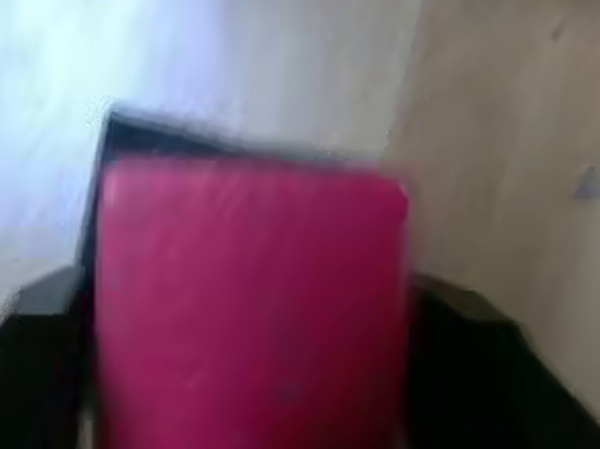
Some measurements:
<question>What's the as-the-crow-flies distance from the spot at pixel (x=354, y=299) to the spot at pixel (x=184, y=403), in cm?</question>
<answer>2.7 centimeters</answer>
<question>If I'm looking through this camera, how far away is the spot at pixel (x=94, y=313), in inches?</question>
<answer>4.4 inches</answer>
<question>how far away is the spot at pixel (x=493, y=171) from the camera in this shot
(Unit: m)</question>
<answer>0.144 meters</answer>
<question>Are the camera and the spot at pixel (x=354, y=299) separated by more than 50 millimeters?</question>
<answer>yes</answer>
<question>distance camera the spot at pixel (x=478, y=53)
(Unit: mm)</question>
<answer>143 millimeters</answer>
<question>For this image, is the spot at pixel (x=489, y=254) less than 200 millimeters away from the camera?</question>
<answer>yes</answer>
